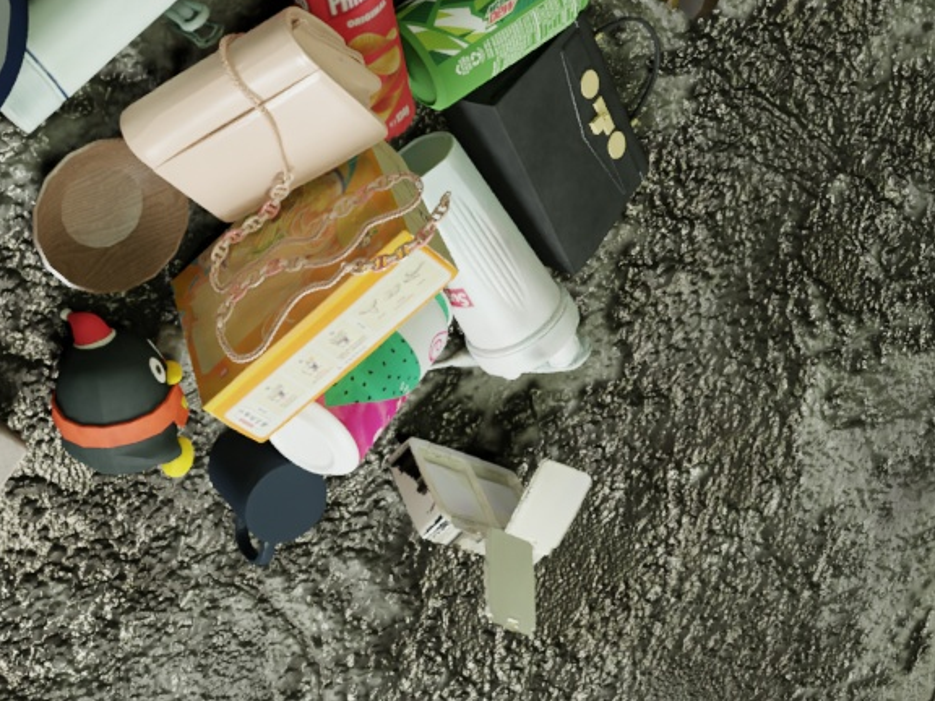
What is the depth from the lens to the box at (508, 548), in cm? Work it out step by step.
Edge pixels: (391, 460), (568, 529)
Actual size across the view: about 15.7 cm
Apparent size = sqrt((568 - 391)^2 + (529 - 460)^2) = 190 px
Focal length: about 1490 px
Distance from the camera = focal length * actual size / apparent size = 1490 * 15.7 / 190 = 123.1 cm
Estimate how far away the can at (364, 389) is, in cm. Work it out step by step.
Edge pixels: (277, 451), (448, 305)
Actual size across the view: about 17.4 cm
Apparent size = sqrt((448 - 277)^2 + (451 - 305)^2) = 225 px
Distance from the camera = focal length * actual size / apparent size = 1490 * 17.4 / 225 = 115.2 cm
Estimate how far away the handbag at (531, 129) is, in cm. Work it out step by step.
Edge pixels: (481, 86), (593, 253)
Actual size across the view: about 16.5 cm
Apparent size = sqrt((593 - 481)^2 + (253 - 86)^2) = 201 px
Distance from the camera = focal length * actual size / apparent size = 1490 * 16.5 / 201 = 122.3 cm
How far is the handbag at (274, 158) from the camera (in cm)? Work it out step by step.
Edge pixels: (177, 189), (361, 55)
Actual size across the view: about 15.1 cm
Apparent size = sqrt((361 - 177)^2 + (189 - 55)^2) = 228 px
Distance from the camera = focal length * actual size / apparent size = 1490 * 15.1 / 228 = 98.7 cm
